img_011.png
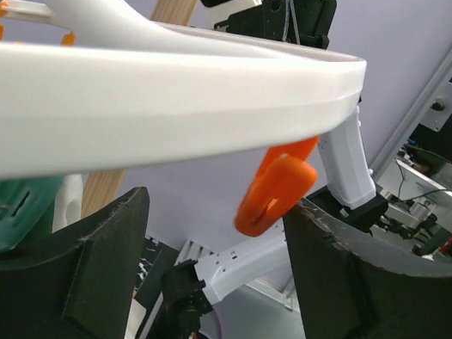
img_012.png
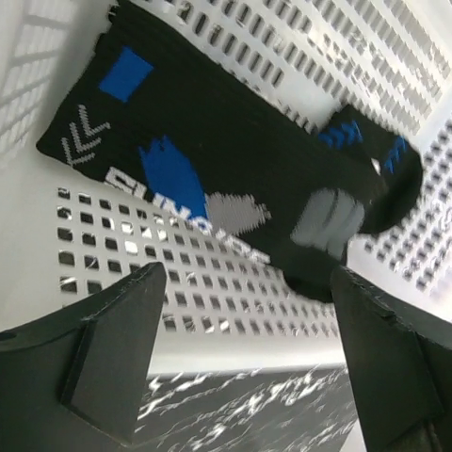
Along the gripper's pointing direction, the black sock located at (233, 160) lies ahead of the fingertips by 3 inches.
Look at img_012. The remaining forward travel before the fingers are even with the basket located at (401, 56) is 7 inches.
